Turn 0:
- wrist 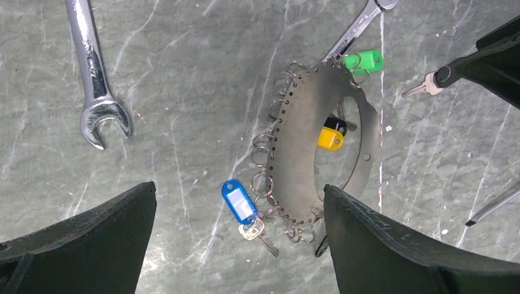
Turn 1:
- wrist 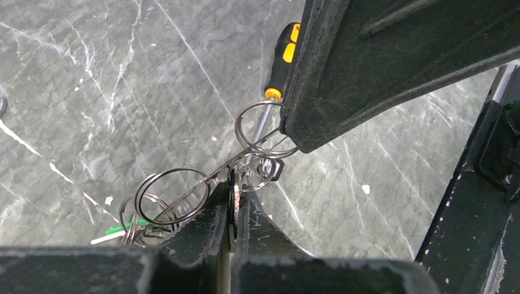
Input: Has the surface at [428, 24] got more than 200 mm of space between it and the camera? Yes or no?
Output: No
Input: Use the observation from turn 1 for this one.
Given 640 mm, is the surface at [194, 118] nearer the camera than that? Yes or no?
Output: Yes
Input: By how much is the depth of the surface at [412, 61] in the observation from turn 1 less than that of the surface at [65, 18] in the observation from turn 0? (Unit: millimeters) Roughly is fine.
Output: 207 mm
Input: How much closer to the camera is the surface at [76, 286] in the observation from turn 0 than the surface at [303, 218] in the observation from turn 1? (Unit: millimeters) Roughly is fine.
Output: 227 mm
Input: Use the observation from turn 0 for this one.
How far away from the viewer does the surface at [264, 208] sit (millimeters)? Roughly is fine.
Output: About 339 mm
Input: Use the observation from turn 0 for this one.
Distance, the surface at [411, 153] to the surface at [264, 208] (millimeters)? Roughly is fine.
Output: About 179 mm
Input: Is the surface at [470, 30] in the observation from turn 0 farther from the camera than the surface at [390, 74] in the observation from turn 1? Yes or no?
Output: Yes
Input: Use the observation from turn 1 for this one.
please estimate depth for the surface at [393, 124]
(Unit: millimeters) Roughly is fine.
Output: About 376 mm
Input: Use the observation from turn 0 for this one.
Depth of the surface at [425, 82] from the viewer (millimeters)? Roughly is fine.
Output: About 375 mm
